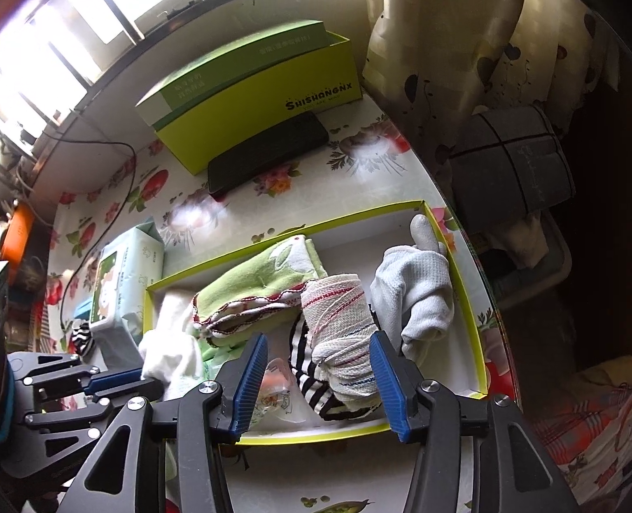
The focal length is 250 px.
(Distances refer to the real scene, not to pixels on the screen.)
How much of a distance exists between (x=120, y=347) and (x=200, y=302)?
120mm

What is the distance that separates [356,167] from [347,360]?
0.200 meters

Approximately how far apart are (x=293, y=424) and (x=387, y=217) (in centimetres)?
17.5

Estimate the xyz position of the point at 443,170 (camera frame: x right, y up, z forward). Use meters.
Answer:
(0.214, 0.149, 0.372)

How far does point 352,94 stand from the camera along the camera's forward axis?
11.82 inches

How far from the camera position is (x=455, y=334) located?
16.1 cm

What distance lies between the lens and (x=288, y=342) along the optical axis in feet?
0.631

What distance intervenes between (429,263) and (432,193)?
102 mm

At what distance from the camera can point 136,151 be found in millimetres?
425

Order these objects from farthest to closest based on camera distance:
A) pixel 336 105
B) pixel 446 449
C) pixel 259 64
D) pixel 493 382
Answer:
pixel 336 105
pixel 259 64
pixel 493 382
pixel 446 449

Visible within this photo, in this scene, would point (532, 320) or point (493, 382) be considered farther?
point (532, 320)

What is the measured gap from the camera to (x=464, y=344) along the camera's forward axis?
5.93 inches

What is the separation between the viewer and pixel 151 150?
1.403 feet

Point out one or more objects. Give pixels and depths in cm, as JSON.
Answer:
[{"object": "bandage roll", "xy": [338, 318], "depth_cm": 13.4}, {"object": "striped sock", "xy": [305, 384], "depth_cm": 15.9}, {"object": "yellow-rimmed box", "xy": [462, 335], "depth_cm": 15.4}]

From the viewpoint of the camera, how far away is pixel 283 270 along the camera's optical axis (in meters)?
0.181

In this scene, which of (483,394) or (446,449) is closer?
(446,449)

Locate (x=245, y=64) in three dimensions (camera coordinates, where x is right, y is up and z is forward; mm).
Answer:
(-81, 223, 222)

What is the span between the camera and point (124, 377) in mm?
128
